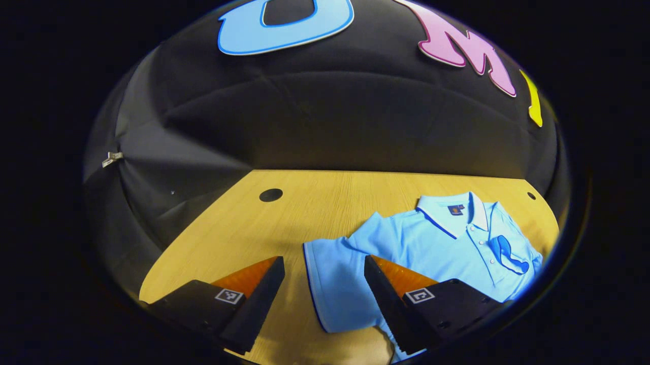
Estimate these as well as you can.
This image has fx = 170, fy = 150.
Prompt: Along the viewing direction, how far away is the spot at pixel (x=387, y=72)? I need it in mm. Reply in plain English.
Response: The depth of the spot at pixel (x=387, y=72) is 208 millimeters.

Prompt: please estimate depth for the spot at pixel (x=257, y=242)
I need it in mm. Reply in plain English.
Response: Looking through the camera, the spot at pixel (x=257, y=242) is about 224 millimeters away.

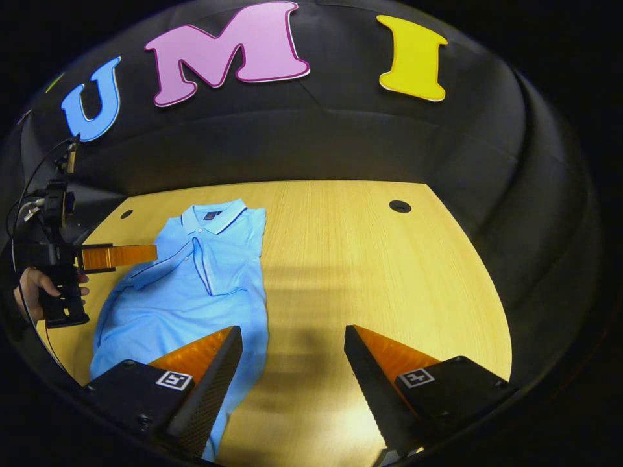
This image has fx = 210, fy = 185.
Prompt: Along the viewing direction, how far away is the spot at pixel (x=456, y=164)? I need it in mm. Reply in plain English.
Response: The depth of the spot at pixel (x=456, y=164) is 461 millimeters.

Prompt: please estimate depth for the spot at pixel (x=143, y=335)
I need it in mm. Reply in plain English.
Response: Looking through the camera, the spot at pixel (x=143, y=335) is about 202 millimeters away.

